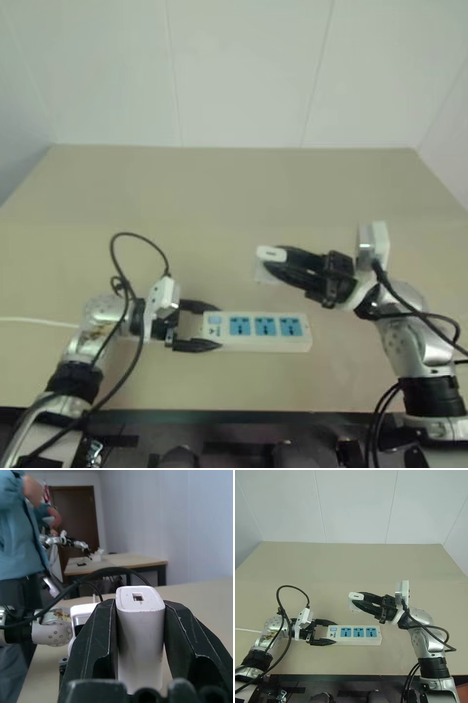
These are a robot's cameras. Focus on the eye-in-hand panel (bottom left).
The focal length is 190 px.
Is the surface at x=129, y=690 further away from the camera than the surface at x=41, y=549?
No.

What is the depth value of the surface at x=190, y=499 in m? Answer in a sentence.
Seen from the camera, the surface at x=190, y=499 lies at a depth of 0.994 meters.

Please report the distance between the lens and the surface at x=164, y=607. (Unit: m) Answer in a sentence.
The z-distance from the camera to the surface at x=164, y=607 is 0.082 meters.

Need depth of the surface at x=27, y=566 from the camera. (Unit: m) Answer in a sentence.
The z-distance from the camera to the surface at x=27, y=566 is 0.890 meters.

